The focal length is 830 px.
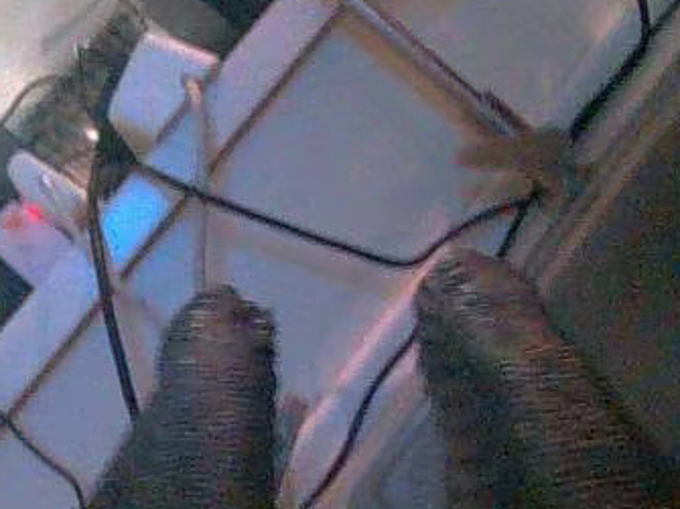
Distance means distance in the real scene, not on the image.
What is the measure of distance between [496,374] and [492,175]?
0.51m

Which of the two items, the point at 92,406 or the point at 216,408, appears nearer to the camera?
the point at 216,408

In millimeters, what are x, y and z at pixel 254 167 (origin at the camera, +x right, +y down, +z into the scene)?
(-57, -58, 548)

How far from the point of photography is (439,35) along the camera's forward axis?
0.59 m

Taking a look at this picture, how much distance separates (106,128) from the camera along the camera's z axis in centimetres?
54.5

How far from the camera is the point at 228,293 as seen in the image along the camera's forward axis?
9.7 cm

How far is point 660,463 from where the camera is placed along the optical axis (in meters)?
0.07

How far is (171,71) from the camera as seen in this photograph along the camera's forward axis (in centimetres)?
51.3

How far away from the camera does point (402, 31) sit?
535mm

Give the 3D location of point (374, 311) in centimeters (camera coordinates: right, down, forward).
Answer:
(2.3, 3.9, 56.3)

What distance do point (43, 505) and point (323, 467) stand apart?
182mm

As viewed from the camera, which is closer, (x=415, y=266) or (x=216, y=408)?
(x=216, y=408)

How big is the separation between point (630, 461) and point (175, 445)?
37 mm

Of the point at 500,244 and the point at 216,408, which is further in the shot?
the point at 500,244

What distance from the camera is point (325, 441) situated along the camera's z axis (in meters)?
0.55

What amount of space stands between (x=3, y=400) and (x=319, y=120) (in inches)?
10.80

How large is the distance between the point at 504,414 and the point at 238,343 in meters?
0.03

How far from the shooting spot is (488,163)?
512mm

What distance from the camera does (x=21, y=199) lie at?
1.842 ft

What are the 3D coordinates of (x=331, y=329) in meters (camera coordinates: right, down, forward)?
(-0.006, 0.051, 0.555)

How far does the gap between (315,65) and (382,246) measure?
0.429 ft
